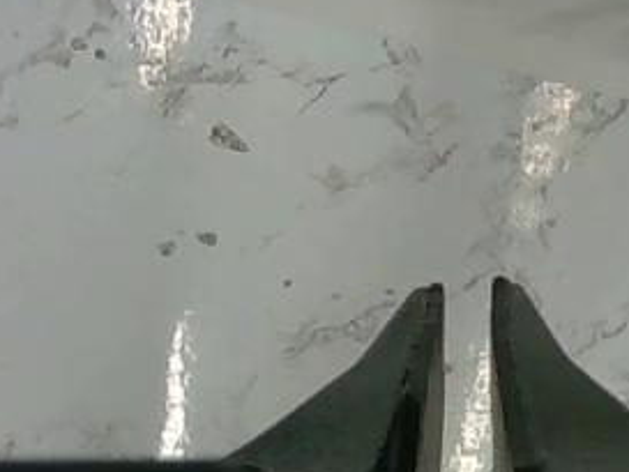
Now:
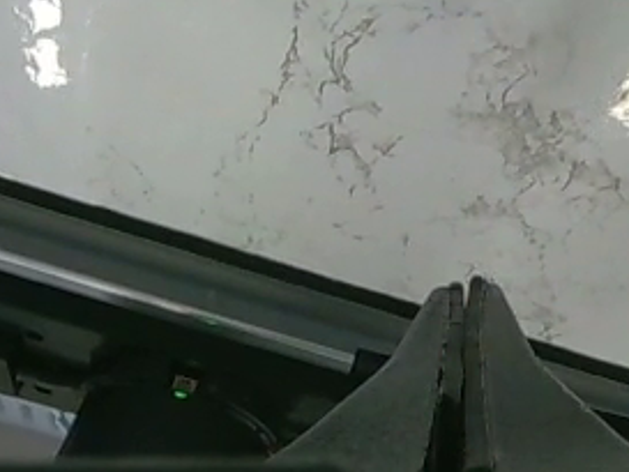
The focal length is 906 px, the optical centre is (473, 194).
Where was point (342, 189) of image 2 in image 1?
out of view
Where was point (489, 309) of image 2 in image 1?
on the gripper
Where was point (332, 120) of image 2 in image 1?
out of view
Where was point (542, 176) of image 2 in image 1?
out of view
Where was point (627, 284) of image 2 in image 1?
out of view
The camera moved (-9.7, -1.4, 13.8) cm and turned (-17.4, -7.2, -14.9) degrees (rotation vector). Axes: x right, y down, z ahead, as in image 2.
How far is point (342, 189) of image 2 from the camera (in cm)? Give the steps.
Match in image 1: out of view, so can't triangulate
Depth ≈ 22.1 cm
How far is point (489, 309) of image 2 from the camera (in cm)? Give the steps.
Match in image 1: it moves with the camera, so can't triangulate
Depth ≈ 12.9 cm
